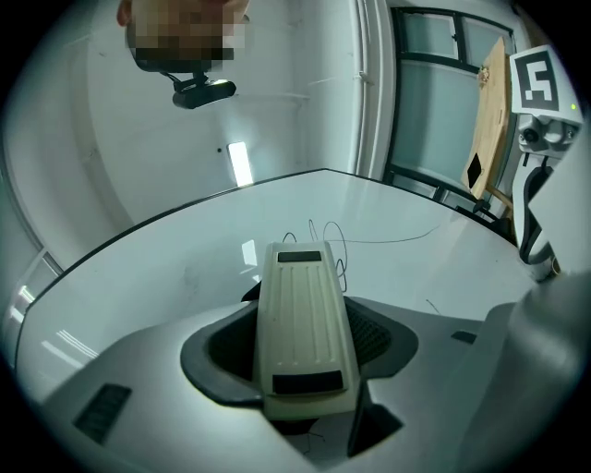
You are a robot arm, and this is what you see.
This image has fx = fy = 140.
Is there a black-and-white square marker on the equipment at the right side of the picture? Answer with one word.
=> Yes
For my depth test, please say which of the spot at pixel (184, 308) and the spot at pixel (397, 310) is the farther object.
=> The spot at pixel (184, 308).
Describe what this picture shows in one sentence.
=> A gripper holds a cream-coloured, eraser-like block with black strips over a glossy white surface with thin dark scribbled lines, while a person and another piece of robotic equipment are partly visible in the background.
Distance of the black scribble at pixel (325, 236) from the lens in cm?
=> 19.3 cm.
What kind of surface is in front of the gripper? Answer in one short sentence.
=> It is a smooth, glossy white surface with a dark edge.
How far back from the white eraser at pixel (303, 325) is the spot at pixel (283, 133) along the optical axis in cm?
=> 185.5 cm.
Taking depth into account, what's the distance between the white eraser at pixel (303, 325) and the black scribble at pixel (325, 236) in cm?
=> 13.0 cm.
